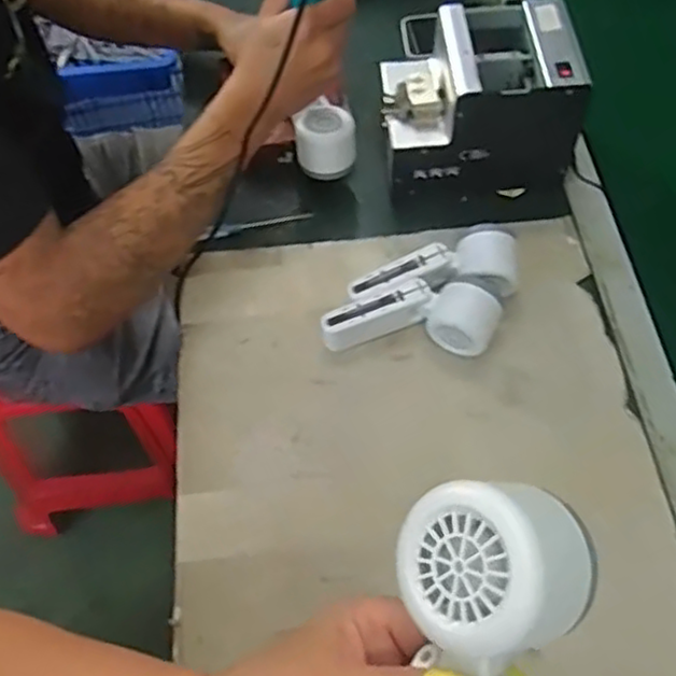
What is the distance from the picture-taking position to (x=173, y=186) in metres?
0.624

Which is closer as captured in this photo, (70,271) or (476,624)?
(476,624)

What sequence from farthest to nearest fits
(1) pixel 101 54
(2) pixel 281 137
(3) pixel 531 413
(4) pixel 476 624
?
1. (1) pixel 101 54
2. (2) pixel 281 137
3. (3) pixel 531 413
4. (4) pixel 476 624

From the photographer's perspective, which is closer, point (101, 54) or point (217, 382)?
point (217, 382)

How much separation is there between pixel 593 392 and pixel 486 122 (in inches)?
10.47

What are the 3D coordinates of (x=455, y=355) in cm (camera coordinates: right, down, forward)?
(10.9, 1.6, 68.6)

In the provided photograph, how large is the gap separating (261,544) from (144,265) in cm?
25.2

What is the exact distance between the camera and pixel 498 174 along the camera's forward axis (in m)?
0.750

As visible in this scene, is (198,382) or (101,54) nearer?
(198,382)

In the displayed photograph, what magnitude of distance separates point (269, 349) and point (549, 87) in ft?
1.142

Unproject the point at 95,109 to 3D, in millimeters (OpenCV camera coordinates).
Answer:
(-519, -489, 1568)

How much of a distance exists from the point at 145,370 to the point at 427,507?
0.652 metres

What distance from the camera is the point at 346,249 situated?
74.1 cm

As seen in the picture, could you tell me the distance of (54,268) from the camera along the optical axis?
586 millimetres

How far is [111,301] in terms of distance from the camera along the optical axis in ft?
2.034

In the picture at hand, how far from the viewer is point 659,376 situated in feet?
2.185

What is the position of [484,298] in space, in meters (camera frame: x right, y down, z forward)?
(0.131, -0.035, 0.660)

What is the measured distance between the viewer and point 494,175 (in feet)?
2.467

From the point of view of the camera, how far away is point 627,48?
1.044 m

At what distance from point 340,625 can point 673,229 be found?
985 millimetres

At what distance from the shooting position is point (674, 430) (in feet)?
2.099

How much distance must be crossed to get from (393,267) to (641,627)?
1.178 ft

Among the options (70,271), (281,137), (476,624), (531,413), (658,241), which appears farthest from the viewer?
(658,241)
